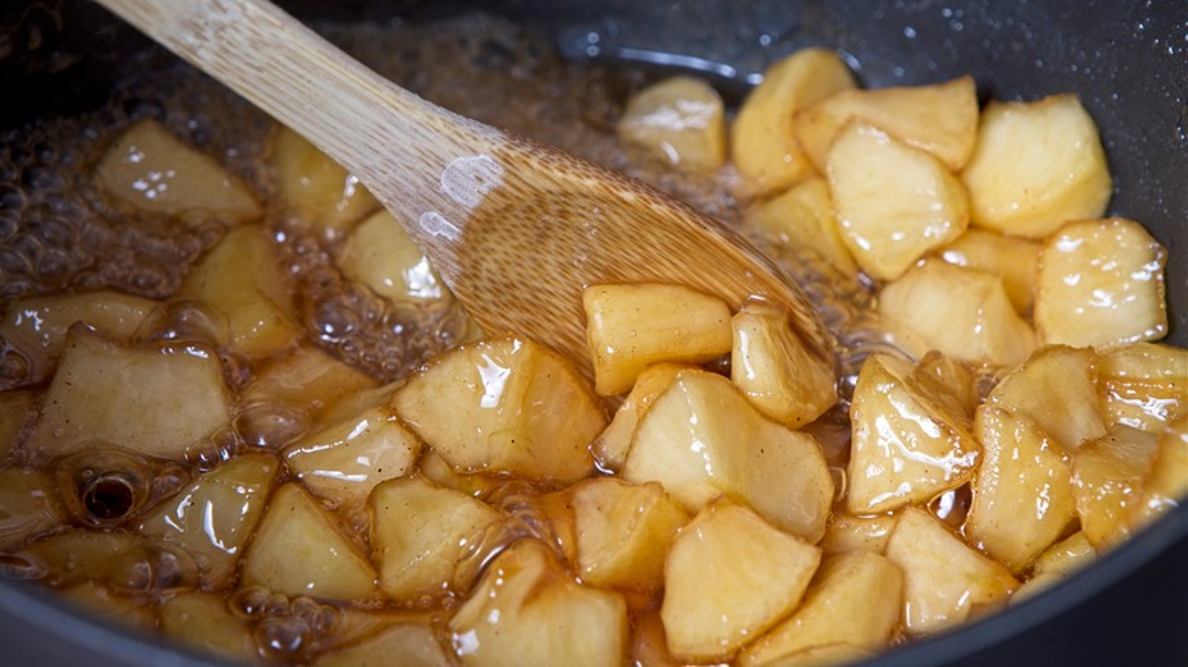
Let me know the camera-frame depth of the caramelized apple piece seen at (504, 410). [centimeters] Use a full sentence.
From the viewpoint of this photo, the caramelized apple piece seen at (504, 410) is 24.7 centimeters away.

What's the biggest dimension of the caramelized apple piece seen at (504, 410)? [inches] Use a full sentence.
Lengthwise, the caramelized apple piece seen at (504, 410) comes in at around 1.1 inches.

